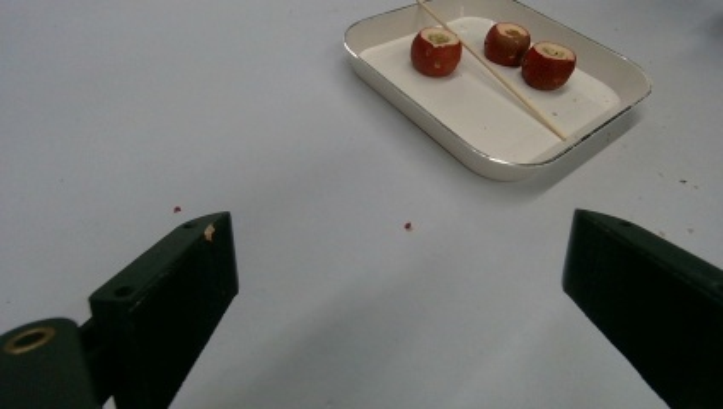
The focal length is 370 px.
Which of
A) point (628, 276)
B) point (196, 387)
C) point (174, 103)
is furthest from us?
point (174, 103)

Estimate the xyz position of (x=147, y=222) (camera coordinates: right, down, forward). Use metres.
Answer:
(-0.091, 0.007, 0.157)

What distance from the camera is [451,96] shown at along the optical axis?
0.222m

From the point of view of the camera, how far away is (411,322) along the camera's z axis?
0.138 meters

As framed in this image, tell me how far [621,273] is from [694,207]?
16.0 centimetres

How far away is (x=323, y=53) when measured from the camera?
0.806 feet

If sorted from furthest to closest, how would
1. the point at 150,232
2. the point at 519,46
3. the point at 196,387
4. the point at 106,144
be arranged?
the point at 519,46 → the point at 106,144 → the point at 150,232 → the point at 196,387

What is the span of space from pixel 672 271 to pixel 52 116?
10.14 inches

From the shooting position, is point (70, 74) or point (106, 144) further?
point (70, 74)

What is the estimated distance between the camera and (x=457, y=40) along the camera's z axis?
0.223 metres

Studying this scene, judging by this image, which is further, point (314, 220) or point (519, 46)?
point (519, 46)

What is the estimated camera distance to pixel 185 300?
0.071 m

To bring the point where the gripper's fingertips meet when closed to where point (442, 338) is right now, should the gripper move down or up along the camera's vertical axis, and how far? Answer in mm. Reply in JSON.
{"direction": "down", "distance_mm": 41}

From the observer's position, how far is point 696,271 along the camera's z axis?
62 millimetres

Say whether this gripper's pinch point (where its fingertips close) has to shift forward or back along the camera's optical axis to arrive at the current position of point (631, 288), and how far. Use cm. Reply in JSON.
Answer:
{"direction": "back", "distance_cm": 4.2}

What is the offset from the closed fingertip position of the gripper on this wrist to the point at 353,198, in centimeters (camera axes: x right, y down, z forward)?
(-1.3, -1.0, 5.9)

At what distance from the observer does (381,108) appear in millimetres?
215

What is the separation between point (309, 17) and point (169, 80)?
0.114 meters

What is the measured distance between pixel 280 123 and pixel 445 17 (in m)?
0.164

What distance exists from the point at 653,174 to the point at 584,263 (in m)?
0.158

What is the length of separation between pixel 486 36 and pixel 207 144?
0.191m

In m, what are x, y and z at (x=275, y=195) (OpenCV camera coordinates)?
(-0.040, -0.004, 0.171)

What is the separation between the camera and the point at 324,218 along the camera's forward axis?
0.165 m

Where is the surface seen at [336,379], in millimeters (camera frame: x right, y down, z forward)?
(-8, 59, 124)

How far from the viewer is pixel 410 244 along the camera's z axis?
0.523ft

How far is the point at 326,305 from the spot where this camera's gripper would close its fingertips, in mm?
47

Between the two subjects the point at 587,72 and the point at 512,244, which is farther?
the point at 587,72
